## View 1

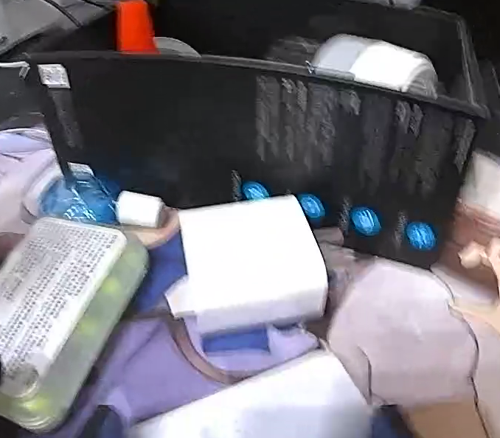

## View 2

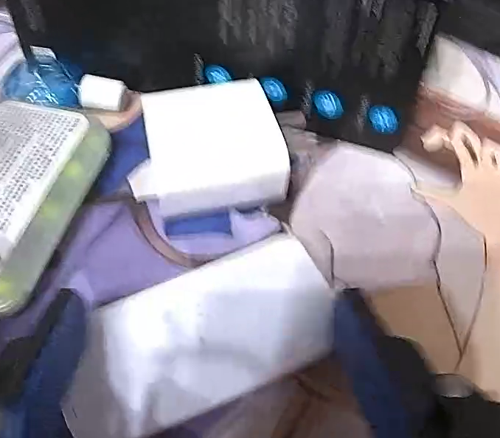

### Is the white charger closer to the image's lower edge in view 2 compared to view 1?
No

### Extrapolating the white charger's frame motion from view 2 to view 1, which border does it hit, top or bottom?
Bottom

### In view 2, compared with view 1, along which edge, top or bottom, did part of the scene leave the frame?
Top

